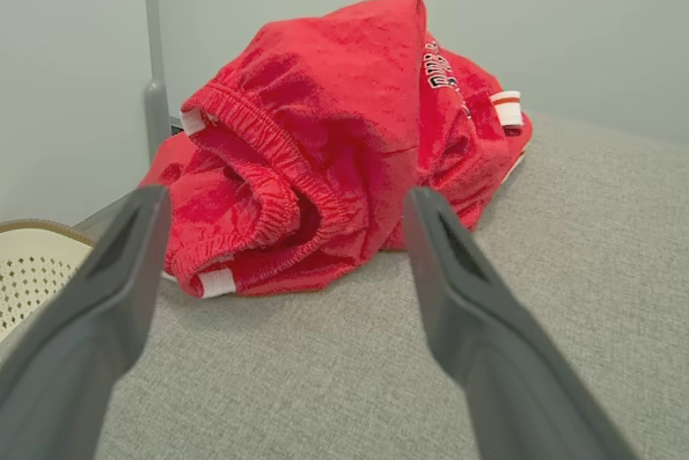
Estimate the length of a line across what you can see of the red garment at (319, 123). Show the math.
True span ≈ 13.0 cm
Opposite edges: (281, 23), (371, 256)
Apparent span = √((371 − 281)² + (256 − 23)²) = 250 px
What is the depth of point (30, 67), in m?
0.666
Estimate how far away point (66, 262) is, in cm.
70.6
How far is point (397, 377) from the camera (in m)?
0.253
